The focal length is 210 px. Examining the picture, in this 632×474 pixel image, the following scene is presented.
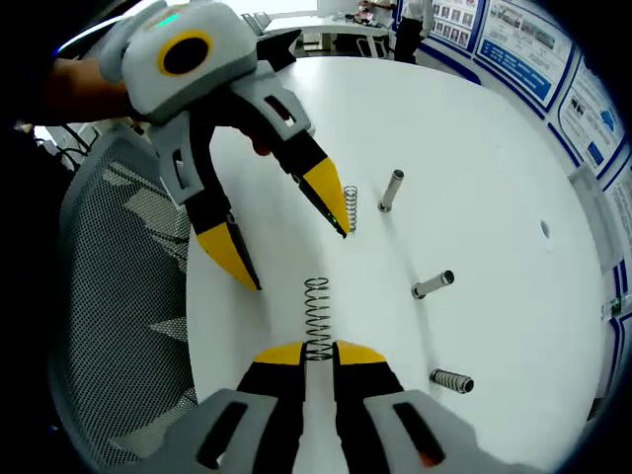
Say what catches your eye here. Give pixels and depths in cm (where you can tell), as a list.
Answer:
- mesh chair [128, 296]
- spring [317, 314]: 18.5 cm

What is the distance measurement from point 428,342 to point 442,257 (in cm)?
9.4

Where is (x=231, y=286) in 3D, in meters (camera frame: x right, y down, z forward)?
(-0.089, 0.043, 0.195)

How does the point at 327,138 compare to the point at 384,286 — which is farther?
the point at 327,138

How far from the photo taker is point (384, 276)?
0.20 metres

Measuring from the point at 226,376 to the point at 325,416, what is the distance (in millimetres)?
101

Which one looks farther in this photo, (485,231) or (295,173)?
(485,231)

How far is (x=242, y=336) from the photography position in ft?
0.58

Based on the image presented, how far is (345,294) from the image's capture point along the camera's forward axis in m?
0.19

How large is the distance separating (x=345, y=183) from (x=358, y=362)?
0.21m

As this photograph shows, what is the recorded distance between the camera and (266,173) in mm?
253

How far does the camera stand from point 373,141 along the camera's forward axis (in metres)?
0.28

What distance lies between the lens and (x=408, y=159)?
263 millimetres

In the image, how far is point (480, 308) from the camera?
179 mm

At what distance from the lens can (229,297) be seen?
0.19m

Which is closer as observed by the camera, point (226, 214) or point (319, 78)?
point (226, 214)

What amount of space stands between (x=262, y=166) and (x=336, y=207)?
0.598 feet

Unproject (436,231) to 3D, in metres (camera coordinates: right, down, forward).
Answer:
(0.137, -0.015, 0.217)
